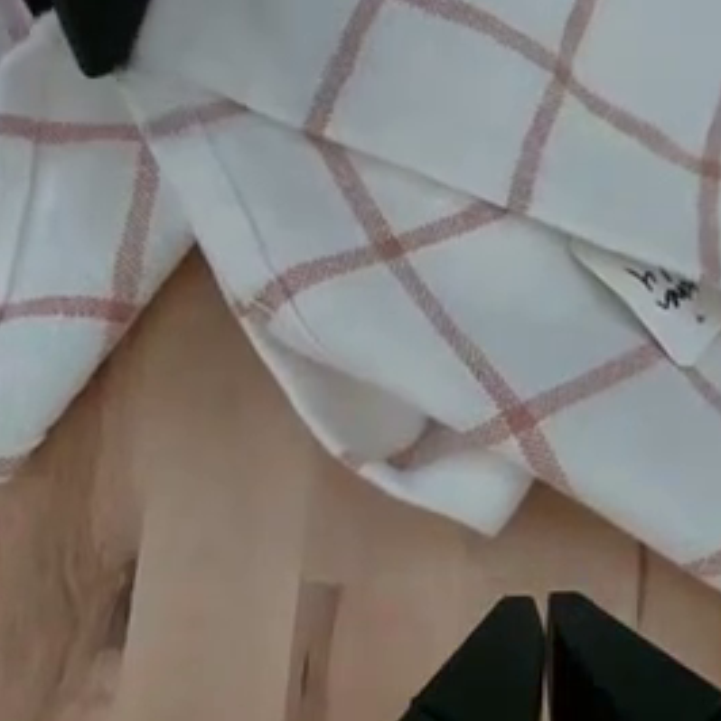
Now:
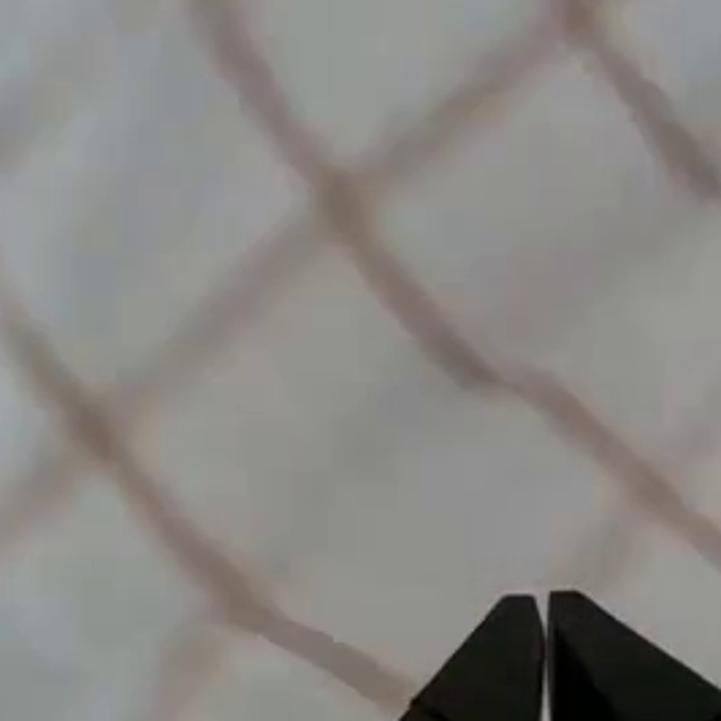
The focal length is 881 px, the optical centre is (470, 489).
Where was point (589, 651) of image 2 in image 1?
on the gripper
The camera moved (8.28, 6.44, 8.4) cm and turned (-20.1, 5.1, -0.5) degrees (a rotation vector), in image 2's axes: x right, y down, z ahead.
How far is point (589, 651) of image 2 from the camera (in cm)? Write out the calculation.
In image 1: it moves with the camera, so can't triangulate
Estimated depth ≈ 8.7 cm
